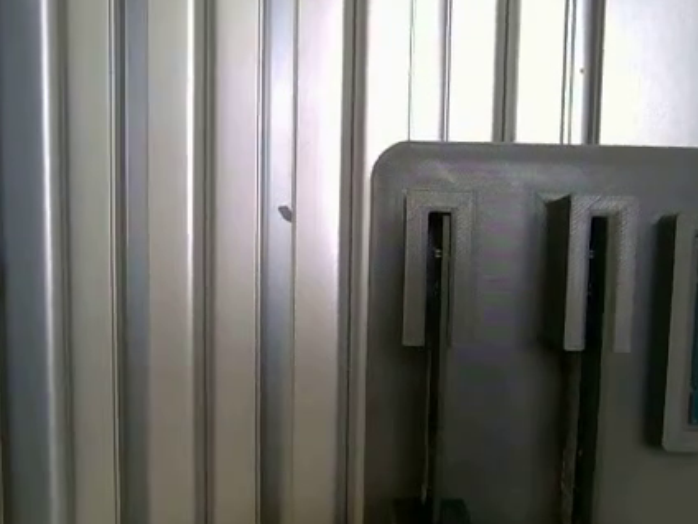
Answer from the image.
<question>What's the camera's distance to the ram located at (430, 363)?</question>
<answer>about 16.5 centimetres</answer>
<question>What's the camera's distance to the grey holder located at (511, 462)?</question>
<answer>about 16.4 centimetres</answer>
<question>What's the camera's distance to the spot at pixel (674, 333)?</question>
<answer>about 15.1 centimetres</answer>
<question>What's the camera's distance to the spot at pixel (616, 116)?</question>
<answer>about 17.0 centimetres</answer>
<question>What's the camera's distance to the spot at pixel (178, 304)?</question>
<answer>about 18.0 centimetres</answer>
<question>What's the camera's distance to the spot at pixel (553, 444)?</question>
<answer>about 16.3 centimetres</answer>
